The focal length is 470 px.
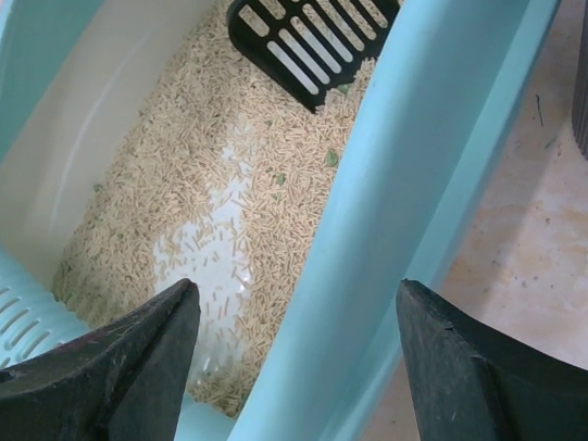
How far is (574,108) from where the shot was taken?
0.907 feet

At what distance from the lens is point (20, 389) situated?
6.6cm

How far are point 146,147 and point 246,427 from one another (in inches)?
11.54

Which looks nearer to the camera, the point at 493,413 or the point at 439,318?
the point at 493,413

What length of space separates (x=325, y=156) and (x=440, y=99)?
156mm

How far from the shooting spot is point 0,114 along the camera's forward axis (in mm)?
328

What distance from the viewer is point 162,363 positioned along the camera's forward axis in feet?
0.362

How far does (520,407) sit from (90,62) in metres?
0.416

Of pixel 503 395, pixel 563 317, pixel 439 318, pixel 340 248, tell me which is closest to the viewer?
pixel 503 395

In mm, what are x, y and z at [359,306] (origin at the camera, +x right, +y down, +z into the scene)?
(28, 37, 203)

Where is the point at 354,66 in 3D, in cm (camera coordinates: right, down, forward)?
(4.6, -11.4, 34.8)

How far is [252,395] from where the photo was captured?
0.197 meters

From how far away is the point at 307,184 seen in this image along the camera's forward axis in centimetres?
35.2

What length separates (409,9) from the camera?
0.183 m

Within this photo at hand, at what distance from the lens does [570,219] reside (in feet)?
0.899

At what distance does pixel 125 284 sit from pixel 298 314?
24.6cm

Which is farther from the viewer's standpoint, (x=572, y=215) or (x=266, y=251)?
(x=266, y=251)
